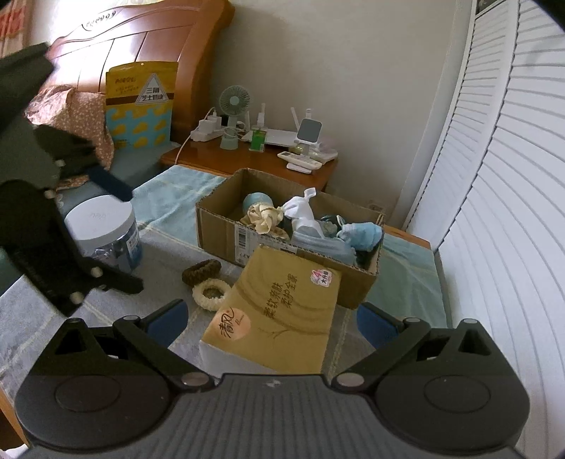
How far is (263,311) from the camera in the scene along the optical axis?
21.2 cm

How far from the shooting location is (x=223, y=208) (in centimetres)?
37.3

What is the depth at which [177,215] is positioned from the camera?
40.0 cm

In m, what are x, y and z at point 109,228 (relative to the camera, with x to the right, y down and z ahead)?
(-0.183, -0.017, 0.249)

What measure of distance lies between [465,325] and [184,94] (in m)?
0.96

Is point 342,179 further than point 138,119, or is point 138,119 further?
point 342,179

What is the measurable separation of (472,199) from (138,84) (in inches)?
37.25

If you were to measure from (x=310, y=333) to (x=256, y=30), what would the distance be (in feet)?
3.37

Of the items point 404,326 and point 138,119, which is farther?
point 138,119

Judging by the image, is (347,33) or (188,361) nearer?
(188,361)

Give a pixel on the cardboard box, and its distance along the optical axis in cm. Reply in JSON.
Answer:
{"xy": [283, 244], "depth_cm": 28.2}

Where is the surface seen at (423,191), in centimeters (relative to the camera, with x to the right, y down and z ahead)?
(51.8, -18.2, 80.4)

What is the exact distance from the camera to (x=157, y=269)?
307 millimetres

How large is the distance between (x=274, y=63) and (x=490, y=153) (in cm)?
79.9

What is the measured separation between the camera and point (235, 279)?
31.6 cm

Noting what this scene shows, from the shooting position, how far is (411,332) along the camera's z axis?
0.253 ft

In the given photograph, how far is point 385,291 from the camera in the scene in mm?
331

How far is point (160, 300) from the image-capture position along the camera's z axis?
0.895 ft
